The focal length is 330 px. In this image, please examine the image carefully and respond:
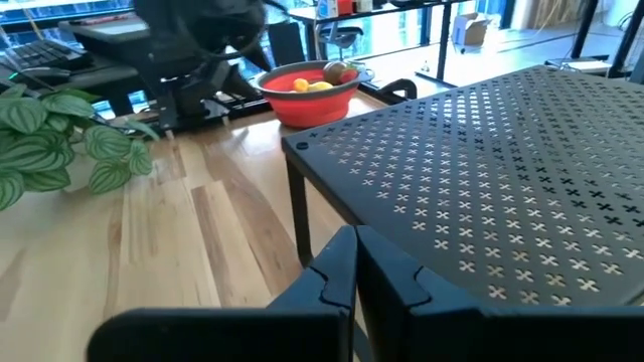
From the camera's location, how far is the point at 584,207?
16.7cm

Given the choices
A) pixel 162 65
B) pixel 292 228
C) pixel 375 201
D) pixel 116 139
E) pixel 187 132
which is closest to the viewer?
pixel 375 201

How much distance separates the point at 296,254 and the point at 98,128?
13.44 inches

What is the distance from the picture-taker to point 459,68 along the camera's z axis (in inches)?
139.40

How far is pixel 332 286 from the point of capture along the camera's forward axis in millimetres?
65

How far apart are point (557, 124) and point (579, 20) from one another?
5854mm

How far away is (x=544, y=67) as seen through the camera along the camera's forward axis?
0.362m

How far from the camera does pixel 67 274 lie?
13.51 inches

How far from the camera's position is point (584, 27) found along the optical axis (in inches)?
121.48

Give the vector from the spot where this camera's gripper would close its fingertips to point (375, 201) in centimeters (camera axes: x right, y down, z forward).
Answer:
(1.6, -0.7, 7.5)

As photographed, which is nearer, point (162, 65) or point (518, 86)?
point (518, 86)

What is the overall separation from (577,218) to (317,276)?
0.153m

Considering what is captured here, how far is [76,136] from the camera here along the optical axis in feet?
1.454

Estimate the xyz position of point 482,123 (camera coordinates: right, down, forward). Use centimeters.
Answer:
(12.2, -4.6, 25.8)

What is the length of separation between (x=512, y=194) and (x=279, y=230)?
10.11 inches

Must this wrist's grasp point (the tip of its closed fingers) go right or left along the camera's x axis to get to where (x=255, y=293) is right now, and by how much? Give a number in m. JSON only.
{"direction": "left", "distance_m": 0.079}

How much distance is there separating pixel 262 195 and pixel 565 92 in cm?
35.3

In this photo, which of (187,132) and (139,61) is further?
(139,61)

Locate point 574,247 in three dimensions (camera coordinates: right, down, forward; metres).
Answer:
(0.109, 0.030, 0.144)

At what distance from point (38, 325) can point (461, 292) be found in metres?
0.385

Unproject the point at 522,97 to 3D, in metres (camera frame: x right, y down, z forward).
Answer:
(0.178, -0.076, 0.296)

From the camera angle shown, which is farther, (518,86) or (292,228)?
(292,228)

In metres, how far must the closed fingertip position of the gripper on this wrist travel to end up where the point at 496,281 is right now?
0.066

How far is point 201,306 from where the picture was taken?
298 millimetres

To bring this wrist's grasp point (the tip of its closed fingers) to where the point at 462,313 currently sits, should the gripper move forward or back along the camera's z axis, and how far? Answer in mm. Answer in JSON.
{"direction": "back", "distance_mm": 69}

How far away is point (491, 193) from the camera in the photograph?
0.596 ft

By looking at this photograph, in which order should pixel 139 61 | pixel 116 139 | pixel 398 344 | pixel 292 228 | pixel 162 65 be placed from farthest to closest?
pixel 139 61 → pixel 162 65 → pixel 116 139 → pixel 292 228 → pixel 398 344
